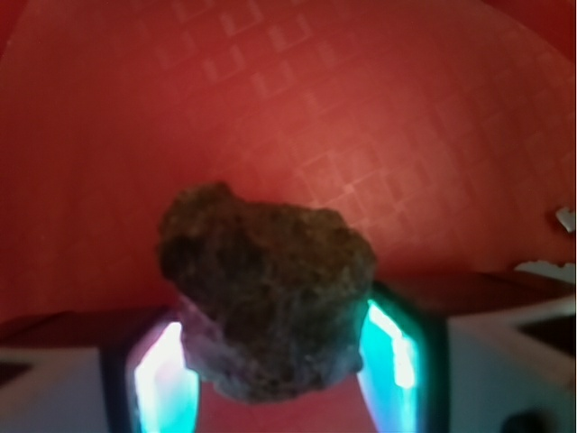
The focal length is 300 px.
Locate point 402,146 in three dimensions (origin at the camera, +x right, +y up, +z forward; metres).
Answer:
(0.030, 0.017, 0.069)

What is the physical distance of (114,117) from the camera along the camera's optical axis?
0.07 metres

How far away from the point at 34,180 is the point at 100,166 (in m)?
0.02

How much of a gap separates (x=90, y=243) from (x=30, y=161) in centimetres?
2.6

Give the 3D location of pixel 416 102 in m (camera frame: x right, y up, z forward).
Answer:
(0.034, 0.028, 0.068)

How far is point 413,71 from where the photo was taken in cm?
6.8

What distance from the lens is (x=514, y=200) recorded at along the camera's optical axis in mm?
68

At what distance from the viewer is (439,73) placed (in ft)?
0.22

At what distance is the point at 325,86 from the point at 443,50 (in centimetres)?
3.0

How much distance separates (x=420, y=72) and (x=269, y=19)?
0.125ft

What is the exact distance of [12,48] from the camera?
0.226 feet

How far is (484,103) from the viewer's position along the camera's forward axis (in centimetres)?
6.7

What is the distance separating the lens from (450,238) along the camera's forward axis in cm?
6.9

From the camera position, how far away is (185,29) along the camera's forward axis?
69 millimetres

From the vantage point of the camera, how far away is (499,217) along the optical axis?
2.67 inches

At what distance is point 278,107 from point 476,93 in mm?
48

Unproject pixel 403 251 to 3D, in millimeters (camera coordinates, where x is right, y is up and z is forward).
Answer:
(30, -7, 69)

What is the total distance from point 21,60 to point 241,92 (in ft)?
0.20
